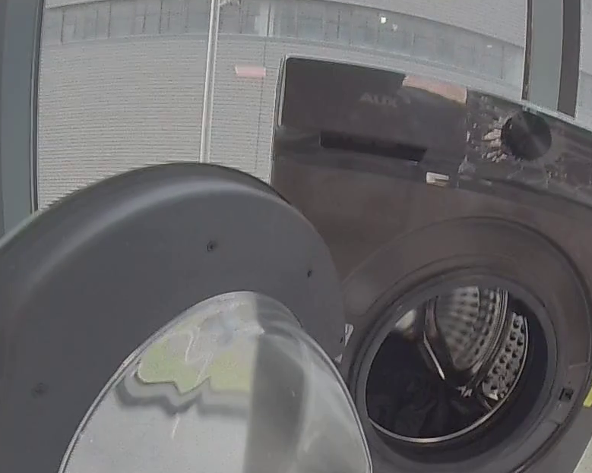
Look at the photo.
Would you say the point at <565, 301> lies more than 40 cm from where the camera is? True or false? -> True
Would you say the point at <495, 468> lies more than 22 cm from where the camera is? True or false? -> True
Would you say the point at <112, 67> lies more than 52 cm from where the camera is? True or false? -> True
